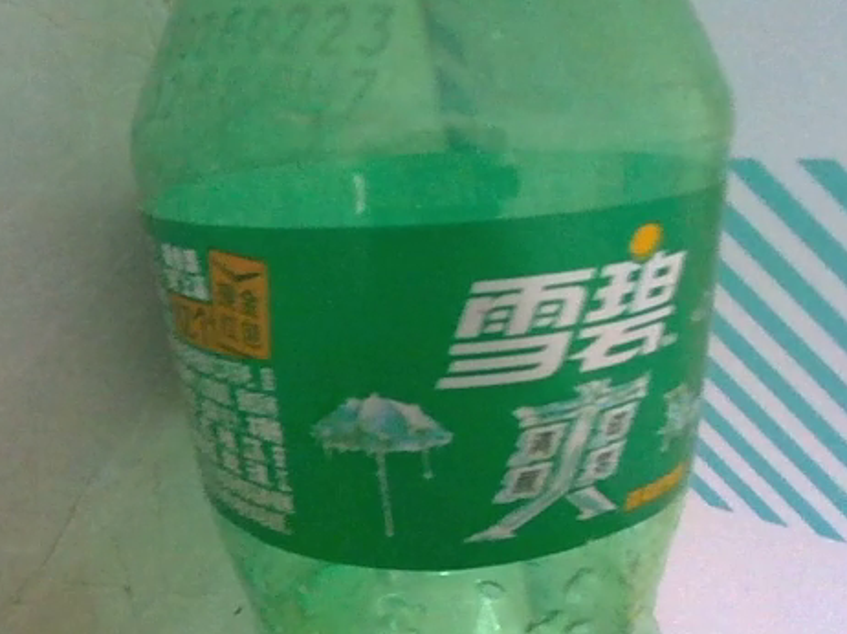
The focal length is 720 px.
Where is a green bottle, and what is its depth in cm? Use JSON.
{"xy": [433, 196], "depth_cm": 5.3}
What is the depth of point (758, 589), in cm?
18.5
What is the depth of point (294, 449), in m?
0.064
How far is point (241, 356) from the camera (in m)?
0.063
